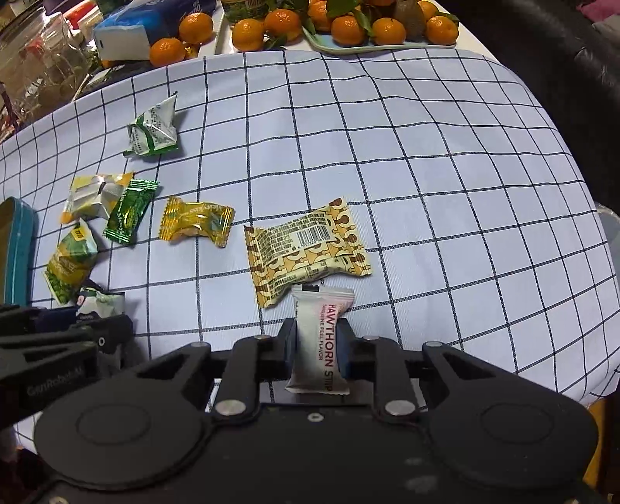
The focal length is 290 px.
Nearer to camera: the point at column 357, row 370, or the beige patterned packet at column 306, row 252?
The point at column 357, row 370.
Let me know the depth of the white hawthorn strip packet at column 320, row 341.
13 centimetres.
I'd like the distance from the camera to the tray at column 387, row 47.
25 centimetres.
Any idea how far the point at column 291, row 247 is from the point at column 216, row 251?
6 centimetres.
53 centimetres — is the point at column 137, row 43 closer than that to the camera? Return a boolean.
True
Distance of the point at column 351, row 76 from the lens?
25 centimetres.
